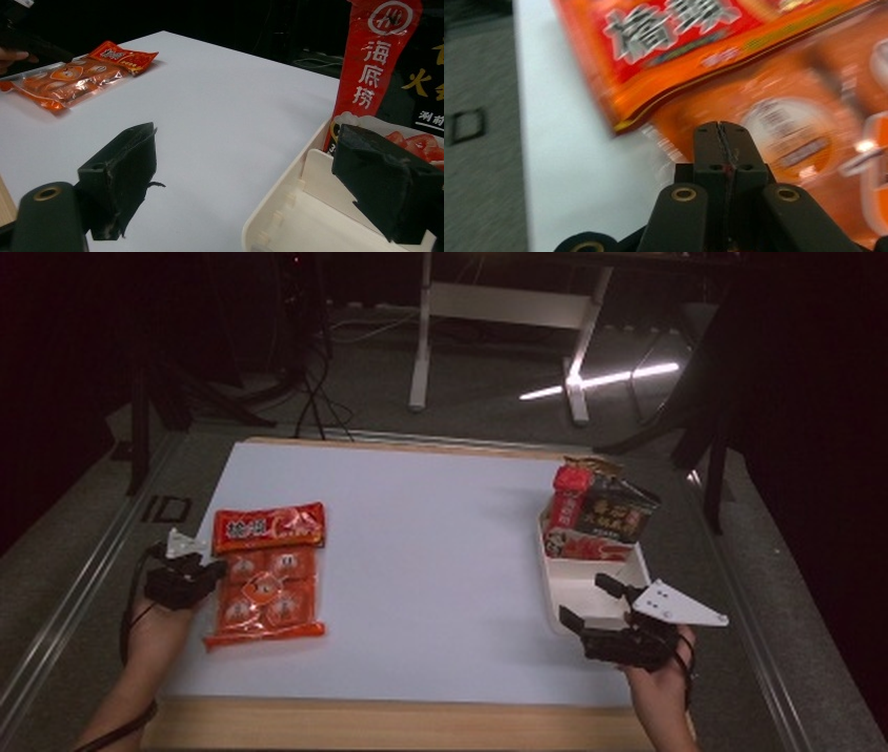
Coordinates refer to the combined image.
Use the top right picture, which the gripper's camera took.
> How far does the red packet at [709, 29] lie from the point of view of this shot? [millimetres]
155 millimetres
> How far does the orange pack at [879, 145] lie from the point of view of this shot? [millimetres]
100 millimetres
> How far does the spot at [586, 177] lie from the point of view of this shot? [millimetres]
126 millimetres
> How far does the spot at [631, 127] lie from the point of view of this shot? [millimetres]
130 millimetres
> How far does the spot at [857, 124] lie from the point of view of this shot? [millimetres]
105 millimetres
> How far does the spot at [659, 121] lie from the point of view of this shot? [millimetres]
128 millimetres
